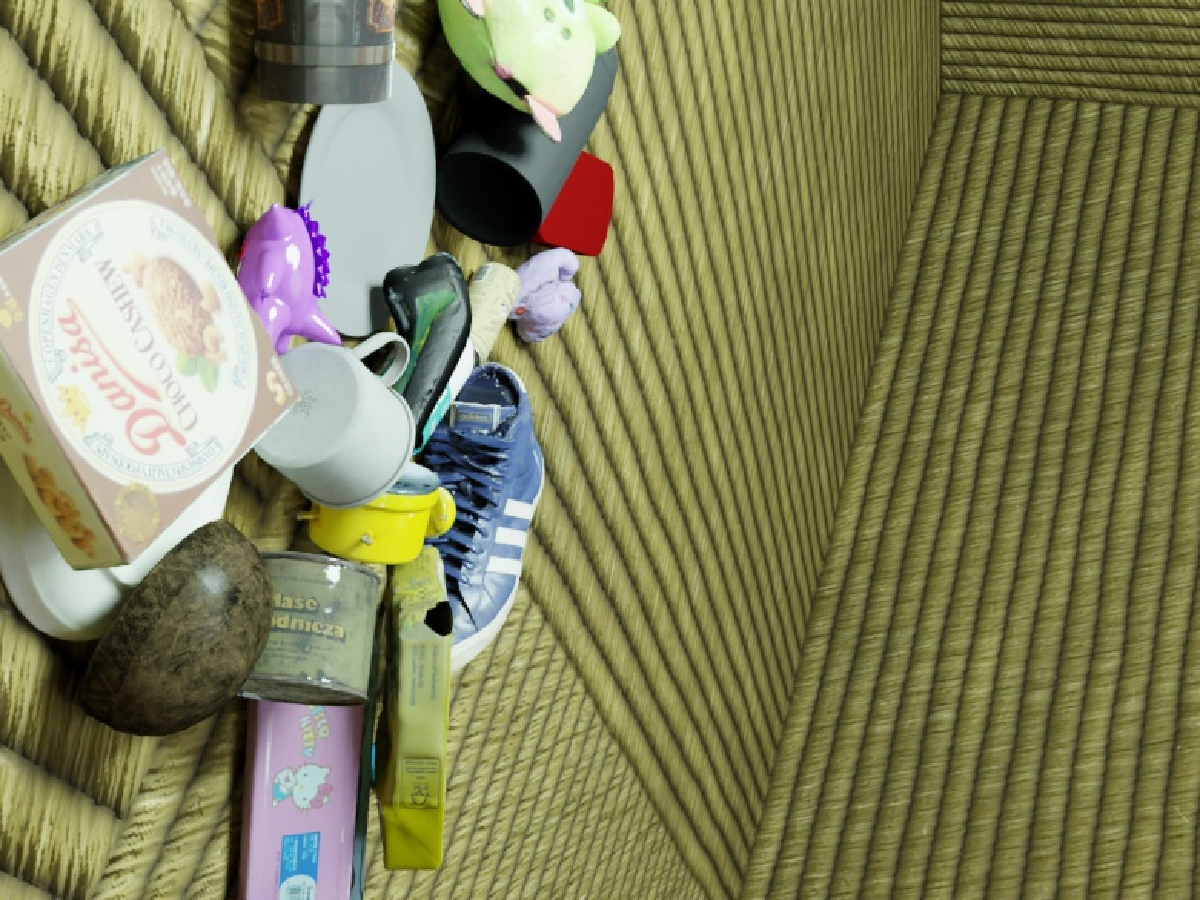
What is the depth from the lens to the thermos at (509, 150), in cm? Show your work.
Opposite edges: (607, 51), (503, 246)
Actual span across the line of sight ≈ 16.4 cm
Span in pixels = √((607 − 503)² + (246 − 51)²) = 221 px
Focal length ≈ 1410 px
Depth = focal length × actual span / span in pixels = 1410 × 16.4 / 221 = 104.6 cm
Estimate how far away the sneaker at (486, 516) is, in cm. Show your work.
Opposite edges: (494, 363), (455, 671)
Actual span across the line of sight ≈ 22.7 cm
Span in pixels = √((494 − 455)² + (671 − 363)²) = 310 px
Depth = focal length × actual span / span in pixels = 1410 × 22.7 / 310 = 103.2 cm
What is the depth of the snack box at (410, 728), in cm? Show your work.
Opposite edges: (422, 548), (406, 870)
Actual span across the line of sight ≈ 21.2 cm
Span in pixels = √((422 − 406)² + (870 − 548)²) = 322 px
Depth = focal length × actual span / span in pixels = 1410 × 21.2 / 322 = 92.8 cm
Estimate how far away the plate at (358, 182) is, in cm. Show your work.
Opposite edges: (396, 60), (357, 338)
Actual span across the line of sight ≈ 18.2 cm
Span in pixels = √((396 − 357)² + (338 − 60)²) = 281 px
Depth = focal length × actual span / span in pixels = 1410 × 18.2 / 281 = 91.3 cm
